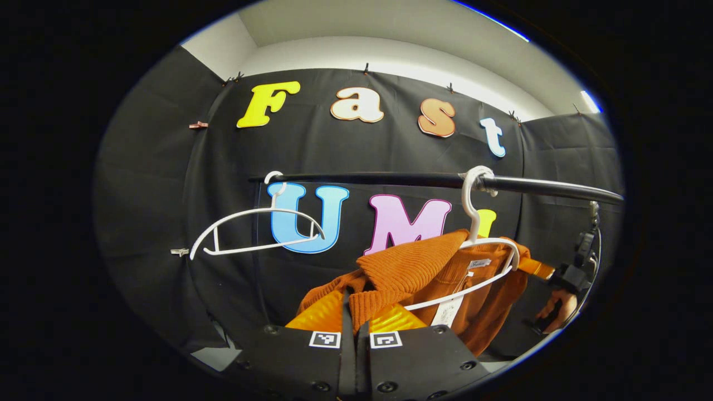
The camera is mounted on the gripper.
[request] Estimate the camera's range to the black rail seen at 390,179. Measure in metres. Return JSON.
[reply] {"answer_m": 0.203}
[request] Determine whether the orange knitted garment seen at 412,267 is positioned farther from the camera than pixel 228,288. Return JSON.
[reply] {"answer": false}
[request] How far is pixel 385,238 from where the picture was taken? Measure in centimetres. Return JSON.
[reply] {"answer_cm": 65.9}
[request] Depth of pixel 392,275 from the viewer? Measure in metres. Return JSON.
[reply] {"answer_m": 0.114}
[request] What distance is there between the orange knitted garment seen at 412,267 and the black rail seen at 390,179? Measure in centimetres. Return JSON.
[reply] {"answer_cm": 11.9}
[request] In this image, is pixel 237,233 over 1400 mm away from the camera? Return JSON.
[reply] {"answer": false}
